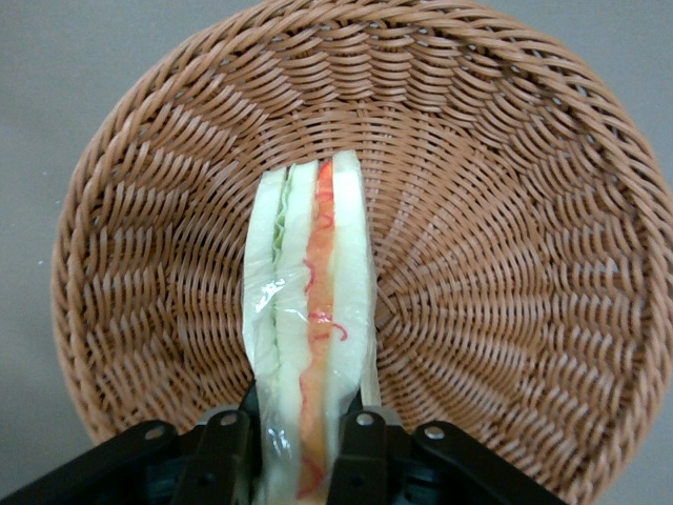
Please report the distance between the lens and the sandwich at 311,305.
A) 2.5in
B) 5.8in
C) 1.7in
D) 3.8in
B
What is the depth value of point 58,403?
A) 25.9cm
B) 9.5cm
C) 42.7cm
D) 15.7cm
A
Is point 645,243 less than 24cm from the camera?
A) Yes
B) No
A
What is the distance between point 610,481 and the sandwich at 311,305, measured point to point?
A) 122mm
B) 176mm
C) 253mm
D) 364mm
B
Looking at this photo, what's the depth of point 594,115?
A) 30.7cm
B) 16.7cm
B
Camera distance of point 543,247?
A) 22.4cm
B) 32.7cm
A
